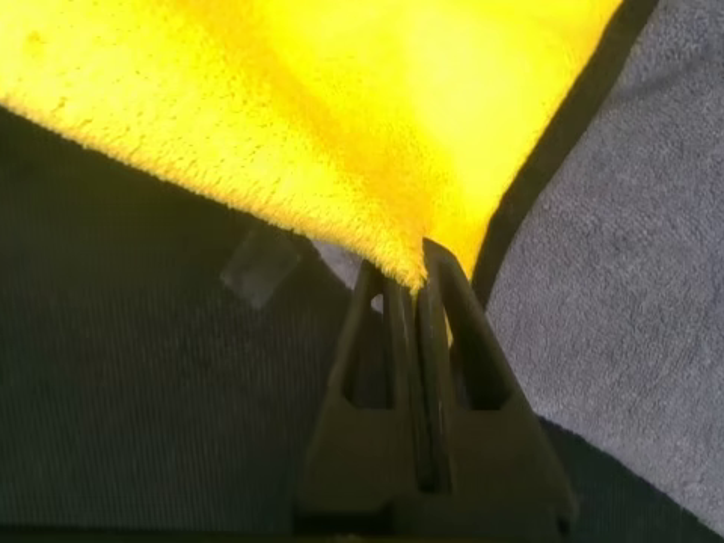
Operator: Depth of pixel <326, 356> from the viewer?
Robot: 173 mm.
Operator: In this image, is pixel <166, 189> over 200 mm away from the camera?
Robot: Nope.
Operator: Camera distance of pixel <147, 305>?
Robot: 161 mm.
